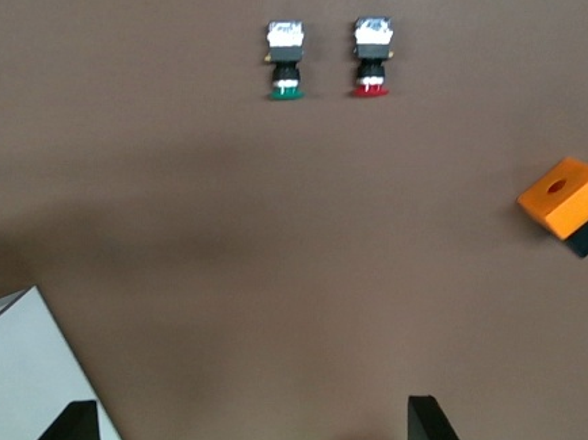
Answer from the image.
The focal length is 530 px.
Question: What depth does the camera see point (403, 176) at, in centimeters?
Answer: 60.1 centimeters.

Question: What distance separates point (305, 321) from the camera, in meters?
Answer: 0.662 meters.

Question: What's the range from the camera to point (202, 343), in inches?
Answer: 26.5 inches.

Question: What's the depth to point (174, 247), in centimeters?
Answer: 63.3 centimeters.

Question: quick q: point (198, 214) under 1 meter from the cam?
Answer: Yep.

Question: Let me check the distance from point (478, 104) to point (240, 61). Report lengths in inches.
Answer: 10.4 inches.

